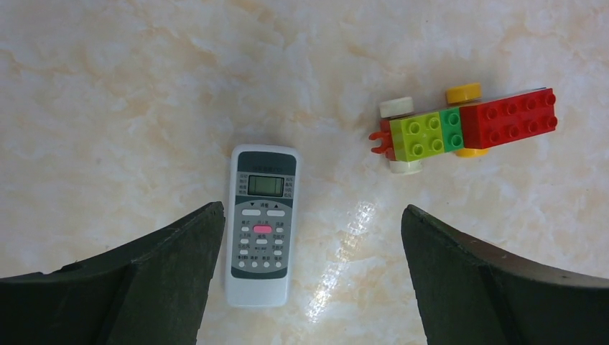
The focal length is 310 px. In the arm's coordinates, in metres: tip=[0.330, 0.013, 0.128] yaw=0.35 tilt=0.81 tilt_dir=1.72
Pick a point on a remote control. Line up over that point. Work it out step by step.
Remote control: at (265, 164)
Where the gripper would land: (284, 187)
Offset right in the picture ≈ -0.015 m
Offset up in the picture ≈ 0.018 m
Picture right, in the arm's axes = (cos(yaw), sin(yaw)) = (cos(0.35), sin(0.35)) = (0.939, 0.343)
Picture up, in the arm's axes = (-sin(yaw), cos(yaw)) = (-0.343, 0.939)
Move = offset right × picture right + offset up × picture up = -0.015 × (0.939, 0.343) + 0.018 × (-0.343, 0.939) = (-0.020, 0.012) m
New position = tip + move = (0.330, 0.013) + (-0.020, 0.012) = (0.310, 0.025) m
Distance to move = √((-0.020)² + 0.012²) = 0.023 m
Lined up already (within 0.02 m)? 0.023 ≥ 0.02, so no
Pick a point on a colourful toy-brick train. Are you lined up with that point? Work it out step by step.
Colourful toy-brick train: at (478, 123)
Where the gripper would land: (284, 187)
Offset right in the picture ≈ 0.129 m
Offset up in the picture ≈ 0.048 m
Picture right, in the arm's axes = (cos(yaw), sin(yaw)) = (cos(0.35), sin(0.35)) = (0.939, 0.343)
Picture up, in the arm's axes = (-sin(yaw), cos(yaw)) = (-0.343, 0.939)
Move = offset right × picture right + offset up × picture up = 0.129 × (0.939, 0.343) + 0.048 × (-0.343, 0.939) = (0.105, 0.089) m
New position = tip + move = (0.330, 0.013) + (0.105, 0.089) = (0.435, 0.102) m
Distance to move = √(0.105² + 0.089²) = 0.138 m
Lined up (within 0.02 m)? 0.138 ≥ 0.02, so no
